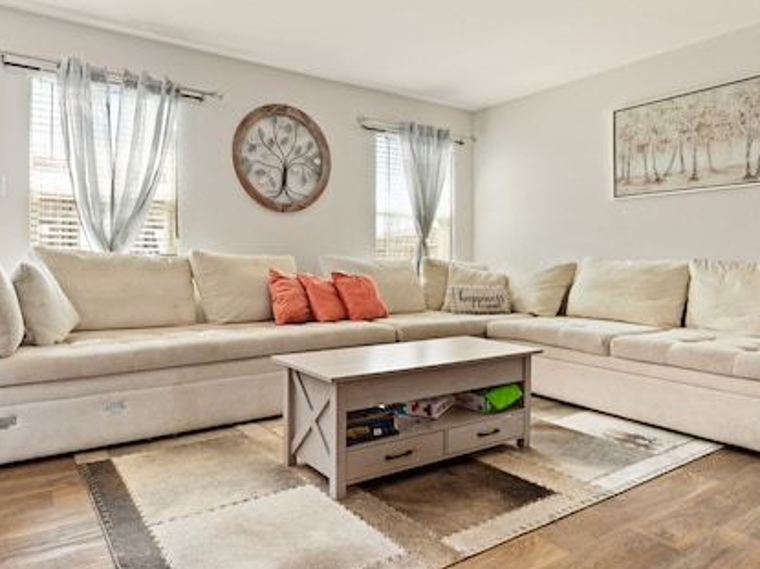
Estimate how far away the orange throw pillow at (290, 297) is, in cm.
349.0
